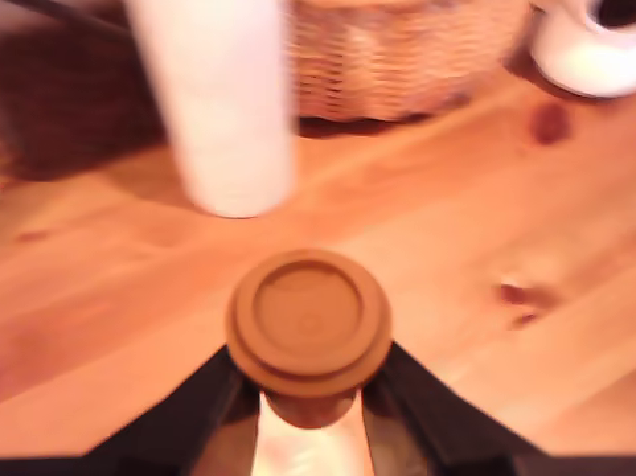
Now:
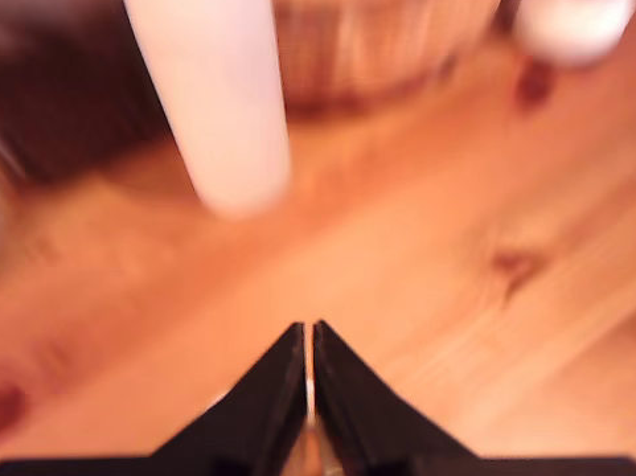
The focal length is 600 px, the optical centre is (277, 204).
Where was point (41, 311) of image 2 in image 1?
[18, 298]
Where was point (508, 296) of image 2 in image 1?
[511, 333]
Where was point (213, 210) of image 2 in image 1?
[208, 212]
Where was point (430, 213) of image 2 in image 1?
[436, 238]
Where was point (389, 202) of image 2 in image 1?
[394, 223]
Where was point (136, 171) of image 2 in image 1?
[136, 165]
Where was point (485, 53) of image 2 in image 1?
[503, 80]
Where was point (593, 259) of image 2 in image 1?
[603, 303]
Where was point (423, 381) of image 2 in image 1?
hidden
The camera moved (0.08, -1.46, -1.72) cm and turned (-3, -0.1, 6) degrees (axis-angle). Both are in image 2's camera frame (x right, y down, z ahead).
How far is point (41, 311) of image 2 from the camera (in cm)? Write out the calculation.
Same point in image 1: (18, 298)
Lens distortion: small
Corrected for the turn = (18, 298) rotated by (3, 0.1, -6) degrees = (31, 292)
Parallax in y = 292 - 311 = -19 px
Pixels from centre = 292 - 204 = 88 px
Depth = (focal length × move down - pixels from centre × move ahead) / parallax = (600 × (-1.46) - 88 × (-1.72)) / (-19) = (-876 - (-151.36)) / (-19) = -724.64 / (-19) = 38.1 cm
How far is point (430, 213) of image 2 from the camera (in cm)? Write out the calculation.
Same point in image 1: (436, 238)
Lens distortion: small
Corrected for the turn = (436, 238) rotated by (3, 0.1, -6) degrees = (438, 190)
Parallax in y = 190 - 213 = -23 px
Pixels from centre = 190 - 204 = -14 px
Depth = (focal length × move down - pixels from centre × move ahead) / parallax = (600 × (-1.46) - (-14) × (-1.72)) / (-23) = (-876 - 24.08) / (-23) = -900.08 / (-23) = 39.1 cm
